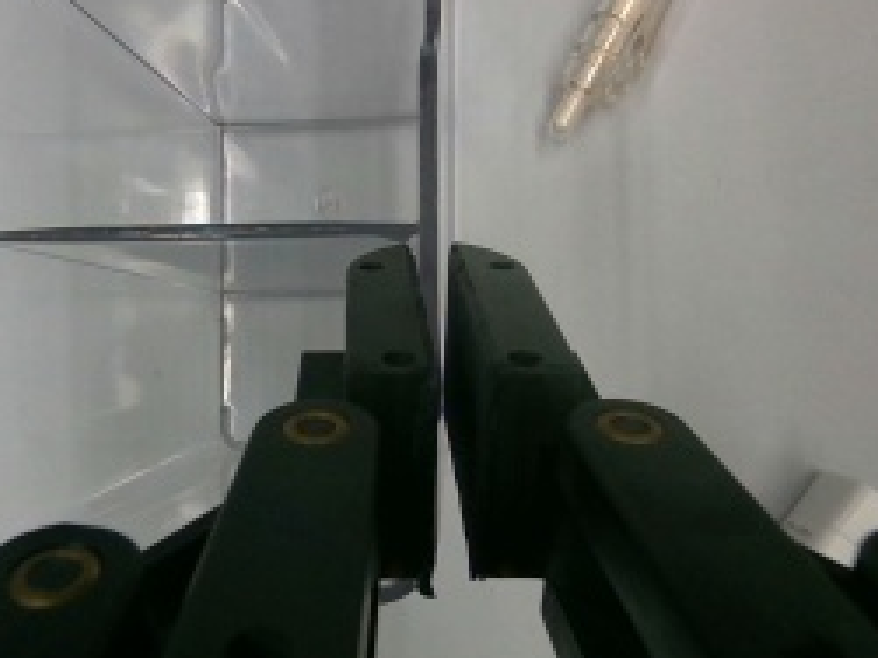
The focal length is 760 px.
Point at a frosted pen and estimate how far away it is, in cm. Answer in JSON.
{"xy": [617, 40], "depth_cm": 18.2}
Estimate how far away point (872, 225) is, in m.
0.175
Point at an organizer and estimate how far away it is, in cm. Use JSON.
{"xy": [190, 68], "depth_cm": 19.7}
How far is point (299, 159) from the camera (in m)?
0.193
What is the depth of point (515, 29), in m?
0.185
